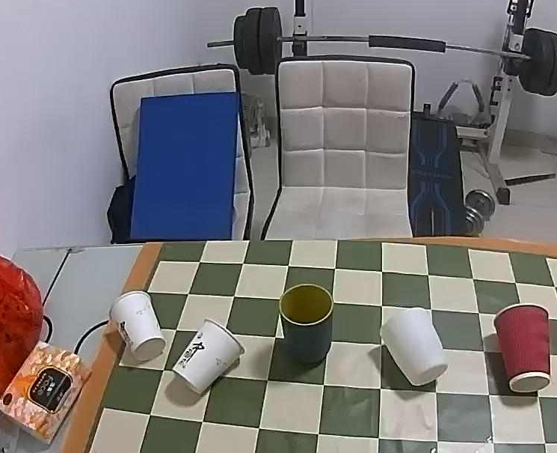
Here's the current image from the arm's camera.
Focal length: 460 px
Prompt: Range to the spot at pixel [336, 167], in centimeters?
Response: It's roughly 140.0 cm from the lens.

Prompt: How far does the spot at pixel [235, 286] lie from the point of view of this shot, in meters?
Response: Approximately 0.750 m.

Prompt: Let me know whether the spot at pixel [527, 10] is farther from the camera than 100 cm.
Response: yes

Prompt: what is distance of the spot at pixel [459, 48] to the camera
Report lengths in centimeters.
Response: Looks like 187.2 cm.

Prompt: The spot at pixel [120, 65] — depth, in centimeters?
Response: Looks like 135.6 cm.

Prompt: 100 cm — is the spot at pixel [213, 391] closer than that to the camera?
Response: yes

